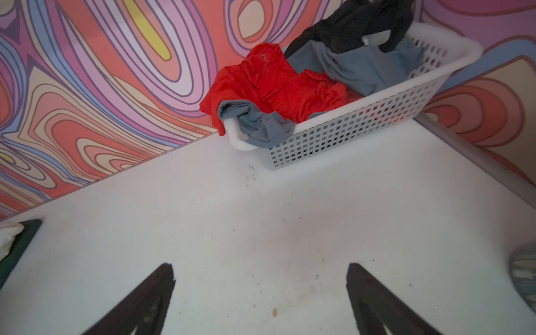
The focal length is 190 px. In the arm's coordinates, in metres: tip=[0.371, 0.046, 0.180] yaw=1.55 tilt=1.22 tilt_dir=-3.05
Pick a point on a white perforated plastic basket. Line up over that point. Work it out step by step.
White perforated plastic basket: at (362, 127)
Spot straight below the gripper: (301, 315)
Error right in the picture ≈ 0.139 m
Error up in the picture ≈ 0.220 m
Picture right, in the arm's axes = (cos(yaw), sin(yaw)) = (cos(1.55), sin(1.55)) = (0.021, 1.000)
Picture up, in the arm's axes = (-sin(yaw), cos(yaw)) = (-1.000, 0.021)
Move = error right × picture right + error up × picture up = 0.139 × (0.021, 1.000) + 0.220 × (-1.000, 0.021) = (-0.217, 0.144) m
Target = tip + move = (0.371, 0.046) + (-0.217, 0.144) = (0.154, 0.190) m
Distance to move = √((-0.217)² + 0.144²) = 0.260 m
Already lined up (within 0.02 m)? 0.260 ≥ 0.02, so no
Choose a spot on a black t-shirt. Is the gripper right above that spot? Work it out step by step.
Black t-shirt: at (354, 26)
Spot straight below the gripper: (301, 315)
Error right in the picture ≈ 0.175 m
Error up in the picture ≈ 0.379 m
Picture right, in the arm's axes = (cos(yaw), sin(yaw)) = (cos(1.55), sin(1.55)) = (0.021, 1.000)
Picture up, in the arm's axes = (-sin(yaw), cos(yaw)) = (-1.000, 0.021)
Move = error right × picture right + error up × picture up = 0.175 × (0.021, 1.000) + 0.379 × (-1.000, 0.021) = (-0.375, 0.183) m
Target = tip + move = (0.371, 0.046) + (-0.375, 0.183) = (-0.004, 0.229) m
Distance to move = √((-0.375)² + 0.183²) = 0.417 m
Lined up (within 0.02 m)? 0.417 ≥ 0.02, so no
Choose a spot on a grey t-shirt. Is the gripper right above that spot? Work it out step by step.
Grey t-shirt: at (362, 69)
Spot straight below the gripper: (301, 315)
Error right in the picture ≈ 0.150 m
Error up in the picture ≈ 0.264 m
Picture right, in the arm's axes = (cos(yaw), sin(yaw)) = (cos(1.55), sin(1.55)) = (0.021, 1.000)
Picture up, in the arm's axes = (-sin(yaw), cos(yaw)) = (-1.000, 0.021)
Move = error right × picture right + error up × picture up = 0.150 × (0.021, 1.000) + 0.264 × (-1.000, 0.021) = (-0.261, 0.156) m
Target = tip + move = (0.371, 0.046) + (-0.261, 0.156) = (0.110, 0.202) m
Distance to move = √((-0.261)² + 0.156²) = 0.304 m
Lined up (within 0.02 m)? 0.304 ≥ 0.02, so no
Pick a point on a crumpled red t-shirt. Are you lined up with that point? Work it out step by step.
Crumpled red t-shirt: at (278, 86)
Spot straight below the gripper: (301, 315)
Error right in the picture ≈ 0.021 m, after correcting for the viewing angle (in raw pixels, the point is left of the landing spot)
Error up in the picture ≈ 0.356 m
Picture right, in the arm's axes = (cos(yaw), sin(yaw)) = (cos(1.55), sin(1.55)) = (0.021, 1.000)
Picture up, in the arm's axes = (-sin(yaw), cos(yaw)) = (-1.000, 0.021)
Move = error right × picture right + error up × picture up = 0.021 × (0.021, 1.000) + 0.356 × (-1.000, 0.021) = (-0.356, 0.028) m
Target = tip + move = (0.371, 0.046) + (-0.356, 0.028) = (0.015, 0.074) m
Distance to move = √((-0.356)² + 0.028²) = 0.357 m
Lined up (within 0.02 m)? 0.357 ≥ 0.02, so no
